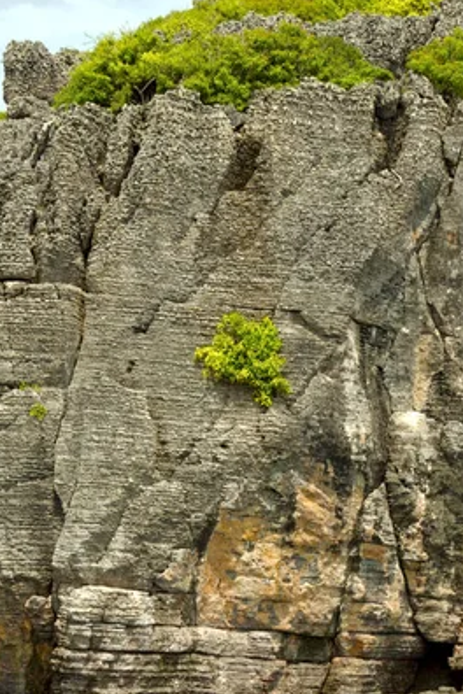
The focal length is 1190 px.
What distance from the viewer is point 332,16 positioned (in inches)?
821

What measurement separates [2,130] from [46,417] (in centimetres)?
486

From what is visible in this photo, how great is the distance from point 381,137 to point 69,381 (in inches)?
238

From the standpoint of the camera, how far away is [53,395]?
1678 cm

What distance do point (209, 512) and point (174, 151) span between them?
532cm

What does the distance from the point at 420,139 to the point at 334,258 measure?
238 centimetres

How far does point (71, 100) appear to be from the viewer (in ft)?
61.8

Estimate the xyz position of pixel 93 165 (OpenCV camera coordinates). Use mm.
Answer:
(-2079, -2735, 18038)

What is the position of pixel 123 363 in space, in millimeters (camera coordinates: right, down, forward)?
(-1522, 235, 16747)

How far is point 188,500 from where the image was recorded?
1642cm

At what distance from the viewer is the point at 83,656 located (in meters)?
15.7

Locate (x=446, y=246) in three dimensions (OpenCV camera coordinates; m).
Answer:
(3.24, -1.52, 18.19)

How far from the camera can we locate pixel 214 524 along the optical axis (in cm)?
1649

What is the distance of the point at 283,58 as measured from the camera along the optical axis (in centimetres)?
1878

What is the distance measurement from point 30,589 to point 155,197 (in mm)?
5887

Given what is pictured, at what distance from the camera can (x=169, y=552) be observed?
16.3m

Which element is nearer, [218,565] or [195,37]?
[218,565]

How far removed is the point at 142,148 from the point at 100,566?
6.20 meters

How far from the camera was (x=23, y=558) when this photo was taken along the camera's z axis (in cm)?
1628
